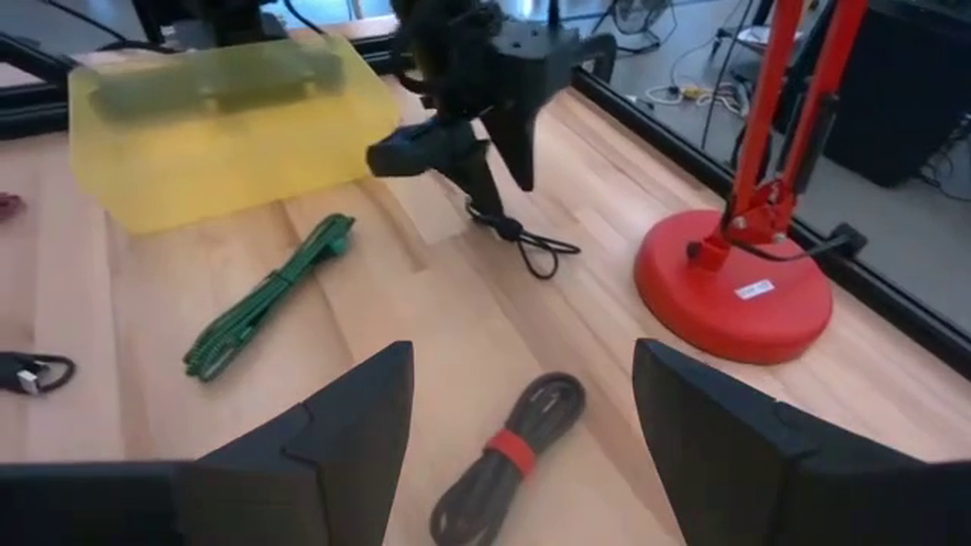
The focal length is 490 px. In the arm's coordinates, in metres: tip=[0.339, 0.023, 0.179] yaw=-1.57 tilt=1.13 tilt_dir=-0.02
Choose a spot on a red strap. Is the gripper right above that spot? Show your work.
Red strap: at (507, 442)
Where the gripper would land: below the image
Gap right in the image ≈ 0.011 m
Gap up in the image ≈ 0.060 m
Image right, in the arm's axes = (cos(yaw), sin(yaw)) = (cos(-1.57), sin(-1.57)) = (0.001, -1.000)
Image up, in the arm's axes = (-sin(yaw), cos(yaw)) = (1.000, 0.001)
Move = gap right × image right + gap up × image up = 0.011 × (0.001, -1.000) + 0.060 × (1.000, 0.001) = (0.060, -0.011) m
New position = tip + move = (0.339, 0.023) + (0.060, -0.011) = (0.399, 0.012) m
Distance to move = √(0.060² + (-0.011)²) = 0.061 m
Lined up (within 0.02 m)? 0.061 ≥ 0.02, so no
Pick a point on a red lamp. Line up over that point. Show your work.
Red lamp: at (733, 287)
Where the gripper would land: below the image
Gap right in the image ≈ 0.184 m
Gap up in the image ≈ 0.188 m
Image right, in the arm's axes = (cos(yaw), sin(yaw)) = (cos(-1.57), sin(-1.57)) = (0.001, -1.000)
Image up, in the arm's axes = (-sin(yaw), cos(yaw)) = (1.000, 0.001)
Move = gap right × image right + gap up × image up = 0.184 × (0.001, -1.000) + 0.188 × (1.000, 0.001) = (0.188, -0.184) m
New position = tip + move = (0.339, 0.023) + (0.188, -0.184) = (0.527, -0.161) m
Distance to move = √(0.188² + (-0.184)²) = 0.263 m
Lined up before the move (within 0.02 m)? 0.263 ≥ 0.02, so no
